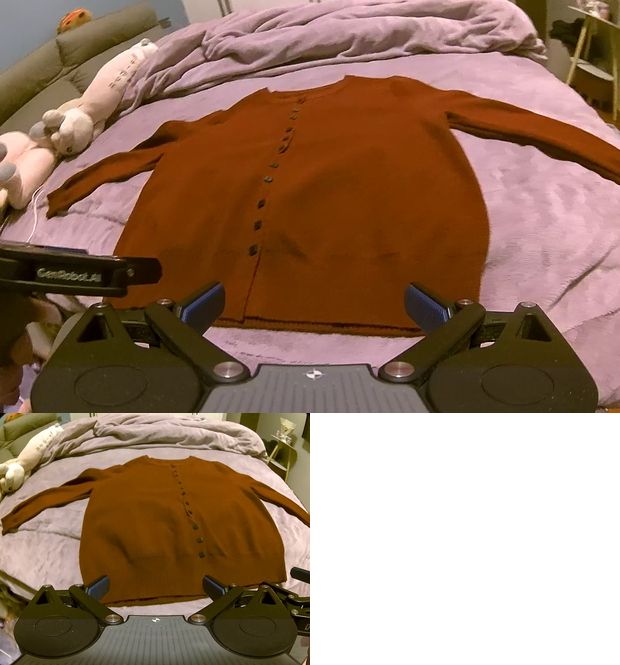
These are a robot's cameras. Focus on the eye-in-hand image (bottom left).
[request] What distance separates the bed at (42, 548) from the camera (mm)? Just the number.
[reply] 267
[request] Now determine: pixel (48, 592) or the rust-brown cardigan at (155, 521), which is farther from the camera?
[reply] rust-brown cardigan at (155, 521)
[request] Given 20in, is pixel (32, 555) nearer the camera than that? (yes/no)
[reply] Yes
